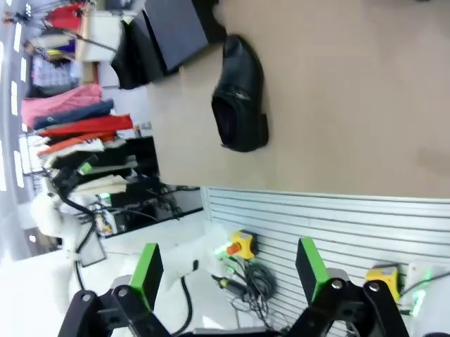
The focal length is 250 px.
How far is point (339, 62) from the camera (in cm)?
37.3
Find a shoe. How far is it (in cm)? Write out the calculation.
Location: (241, 122)
Opposite edges: (212, 95), (262, 91)
Size in pixels = √((262 − 212)² + (95 − 91)²) = 50 px
Real size ≈ 10.3 cm
Depth = focal length × real size / size in pixels = 250 × 10.3 / 50 = 51.5 cm
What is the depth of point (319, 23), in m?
0.378
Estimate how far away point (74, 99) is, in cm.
175.2
